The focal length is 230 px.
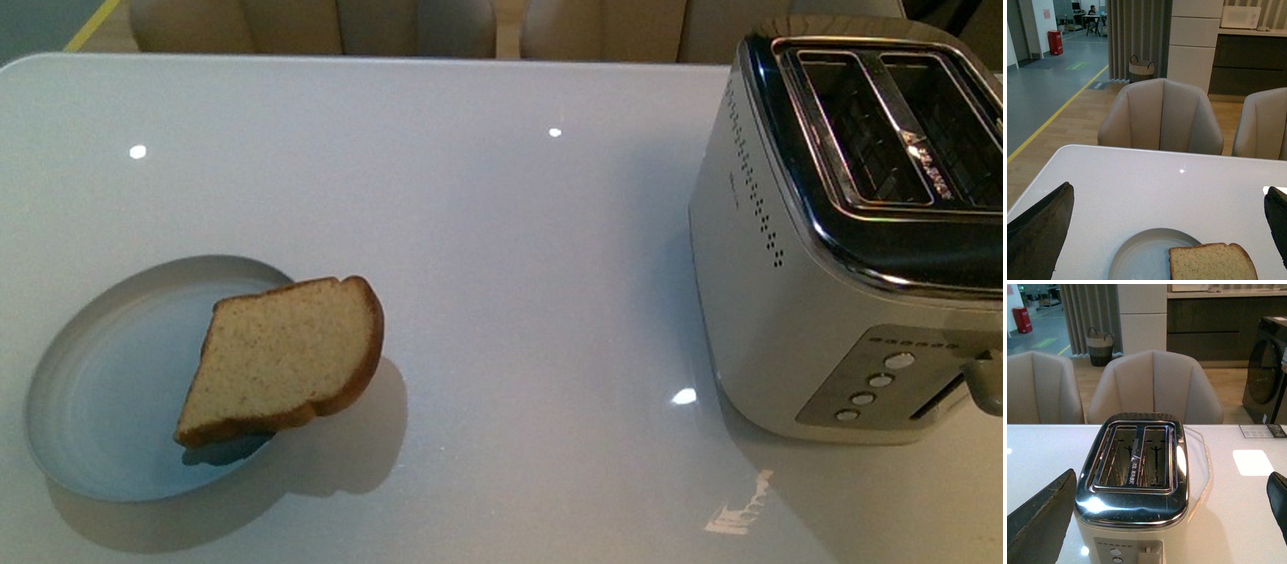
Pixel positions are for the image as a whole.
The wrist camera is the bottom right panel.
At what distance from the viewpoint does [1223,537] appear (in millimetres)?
442

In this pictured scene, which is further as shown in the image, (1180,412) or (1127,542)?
(1180,412)

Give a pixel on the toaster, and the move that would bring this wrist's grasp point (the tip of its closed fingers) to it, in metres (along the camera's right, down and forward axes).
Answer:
[1135, 485], offset (-0.025, 0.058, 0.207)

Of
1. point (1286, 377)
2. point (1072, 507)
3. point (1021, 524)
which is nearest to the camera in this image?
point (1021, 524)

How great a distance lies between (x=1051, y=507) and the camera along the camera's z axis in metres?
0.078

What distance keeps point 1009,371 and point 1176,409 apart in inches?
27.32

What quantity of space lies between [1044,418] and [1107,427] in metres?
0.689

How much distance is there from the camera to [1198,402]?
0.877 metres

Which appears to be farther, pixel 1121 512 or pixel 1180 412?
pixel 1180 412

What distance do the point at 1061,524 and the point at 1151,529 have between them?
195 mm

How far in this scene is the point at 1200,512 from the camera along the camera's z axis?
0.488 m

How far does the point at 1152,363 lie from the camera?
92.6 cm

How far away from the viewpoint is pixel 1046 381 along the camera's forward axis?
3.110 feet

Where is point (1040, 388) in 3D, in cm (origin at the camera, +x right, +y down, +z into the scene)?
(-44.0, -14.6, 96.8)

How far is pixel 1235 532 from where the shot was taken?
1.477 ft

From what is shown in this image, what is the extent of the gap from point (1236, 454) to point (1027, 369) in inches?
33.82

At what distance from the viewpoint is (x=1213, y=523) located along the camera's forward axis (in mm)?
468

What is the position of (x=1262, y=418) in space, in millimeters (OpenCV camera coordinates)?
(982, -42, 1950)
